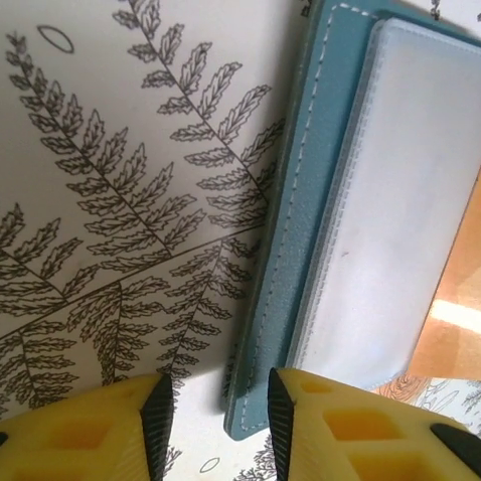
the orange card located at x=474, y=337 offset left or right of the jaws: 9 cm right
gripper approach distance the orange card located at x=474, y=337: 4 cm
